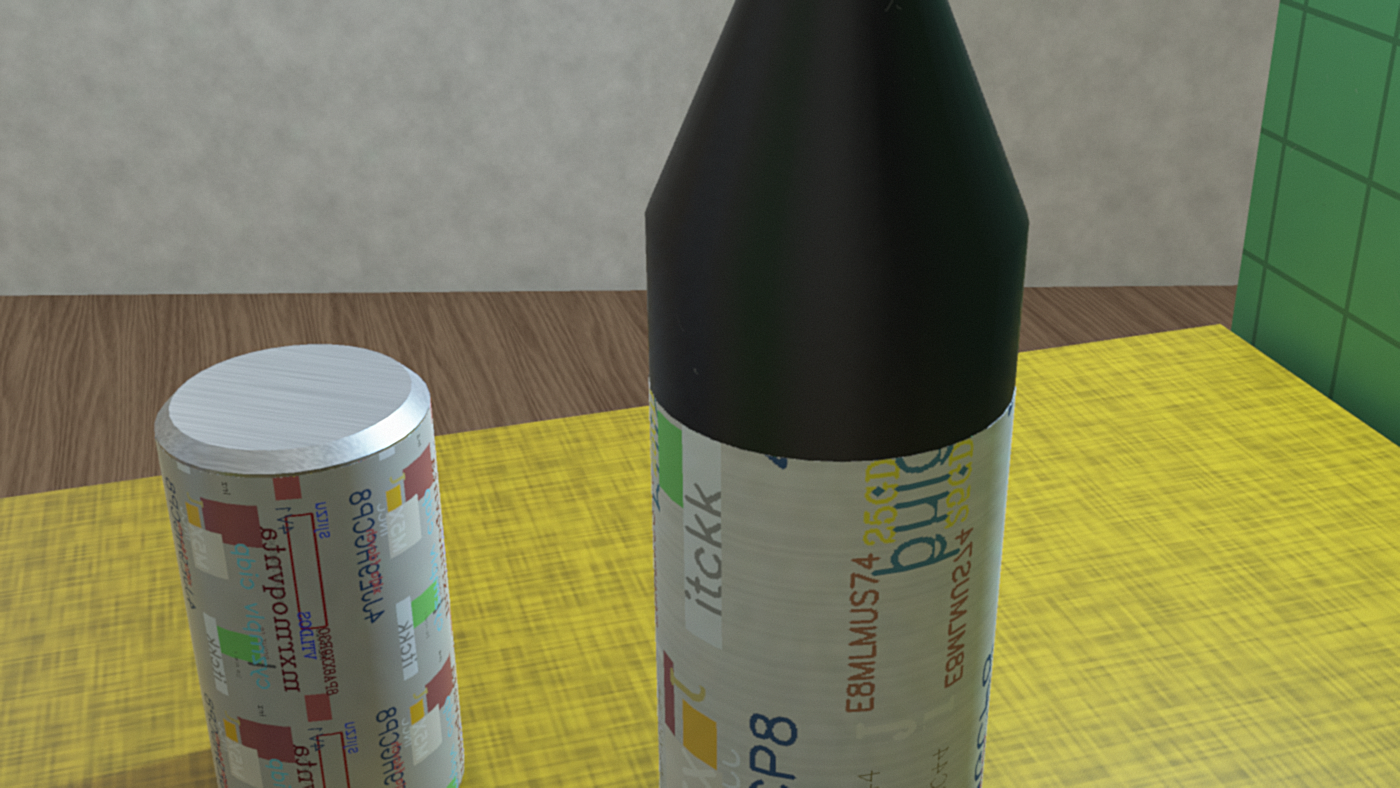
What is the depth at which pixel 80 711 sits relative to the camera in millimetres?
483

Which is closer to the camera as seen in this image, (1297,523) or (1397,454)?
(1297,523)

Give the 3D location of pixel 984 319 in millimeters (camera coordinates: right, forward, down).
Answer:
(53, 304, -14)

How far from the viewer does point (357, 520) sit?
381 millimetres

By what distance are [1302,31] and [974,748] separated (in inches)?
16.77

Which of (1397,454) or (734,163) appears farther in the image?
(1397,454)

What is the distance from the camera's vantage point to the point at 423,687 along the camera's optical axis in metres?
0.415

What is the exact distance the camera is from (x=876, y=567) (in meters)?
0.316

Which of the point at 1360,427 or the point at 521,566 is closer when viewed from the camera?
the point at 521,566

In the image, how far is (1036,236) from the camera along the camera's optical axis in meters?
2.741

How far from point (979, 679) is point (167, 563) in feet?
1.046

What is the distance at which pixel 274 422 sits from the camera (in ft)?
1.257

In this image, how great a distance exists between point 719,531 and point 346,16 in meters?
2.410

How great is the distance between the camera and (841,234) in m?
0.289

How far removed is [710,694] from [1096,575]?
0.789 feet

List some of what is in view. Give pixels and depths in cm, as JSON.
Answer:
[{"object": "can", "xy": [314, 569], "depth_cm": 38.2}]

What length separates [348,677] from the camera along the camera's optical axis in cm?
39.7

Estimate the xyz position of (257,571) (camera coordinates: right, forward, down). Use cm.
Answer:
(-10.4, 38.1, 4.2)
